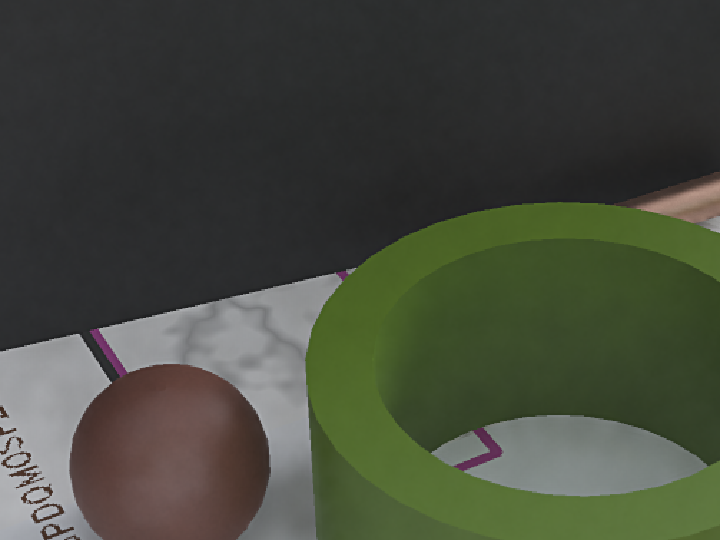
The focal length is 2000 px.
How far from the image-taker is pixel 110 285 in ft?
1.517

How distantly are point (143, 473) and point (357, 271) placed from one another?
0.060 meters

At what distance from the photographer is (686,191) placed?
0.486m

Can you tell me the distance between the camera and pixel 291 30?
0.439 m

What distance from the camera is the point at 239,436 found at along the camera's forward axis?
389mm

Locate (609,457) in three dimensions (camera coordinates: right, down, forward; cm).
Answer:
(5.3, 4.0, 42.7)

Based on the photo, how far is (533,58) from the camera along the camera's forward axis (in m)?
0.465

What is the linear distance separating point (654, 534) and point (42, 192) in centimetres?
16.9

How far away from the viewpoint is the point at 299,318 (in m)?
0.469

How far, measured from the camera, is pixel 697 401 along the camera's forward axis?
1.371 feet

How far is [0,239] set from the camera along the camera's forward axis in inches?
17.53

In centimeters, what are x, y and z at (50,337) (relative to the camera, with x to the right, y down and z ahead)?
(-7.1, 1.6, 46.5)
